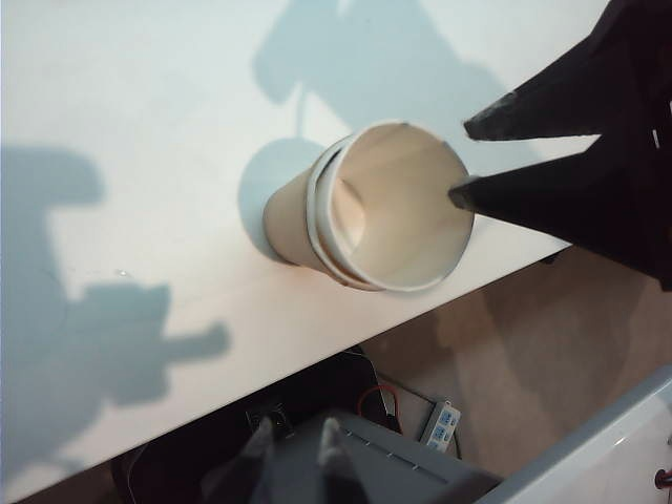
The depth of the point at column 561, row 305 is 1.650 m.
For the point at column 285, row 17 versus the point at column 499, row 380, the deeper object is the point at column 499, row 380.
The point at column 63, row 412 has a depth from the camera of 0.248 m.
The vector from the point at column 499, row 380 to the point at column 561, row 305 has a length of 0.363 m.
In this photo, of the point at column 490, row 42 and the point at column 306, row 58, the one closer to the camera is the point at column 306, row 58.
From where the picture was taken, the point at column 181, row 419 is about 0.274 m away.
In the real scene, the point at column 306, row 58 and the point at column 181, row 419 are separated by 0.233 m, point to point.
